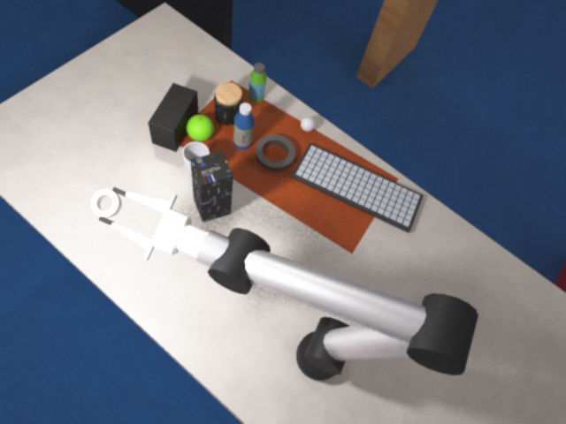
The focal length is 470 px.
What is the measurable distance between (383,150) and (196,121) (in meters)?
1.371

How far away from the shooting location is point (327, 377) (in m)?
1.049

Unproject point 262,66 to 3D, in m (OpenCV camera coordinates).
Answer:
(-0.059, -0.412, 1.330)

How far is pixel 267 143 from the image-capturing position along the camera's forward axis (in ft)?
4.412

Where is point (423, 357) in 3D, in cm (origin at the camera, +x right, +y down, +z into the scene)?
(20.4, 21.1, 68.1)

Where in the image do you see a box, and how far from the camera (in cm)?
(173, 117), 124.7 cm

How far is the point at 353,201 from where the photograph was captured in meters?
1.291

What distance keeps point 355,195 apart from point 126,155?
641 mm

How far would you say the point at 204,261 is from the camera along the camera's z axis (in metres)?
0.829

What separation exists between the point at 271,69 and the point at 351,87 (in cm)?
45.6

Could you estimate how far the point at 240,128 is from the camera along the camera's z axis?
1253 mm

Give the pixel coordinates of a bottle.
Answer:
[243, 127]

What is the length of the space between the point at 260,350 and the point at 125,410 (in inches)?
36.18

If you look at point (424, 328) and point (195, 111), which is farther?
point (195, 111)

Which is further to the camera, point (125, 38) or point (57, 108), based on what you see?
point (125, 38)

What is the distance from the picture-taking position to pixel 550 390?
1132 mm

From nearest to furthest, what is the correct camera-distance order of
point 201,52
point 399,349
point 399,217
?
point 399,349
point 399,217
point 201,52

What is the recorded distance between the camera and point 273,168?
1.302 meters

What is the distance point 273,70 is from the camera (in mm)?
2584
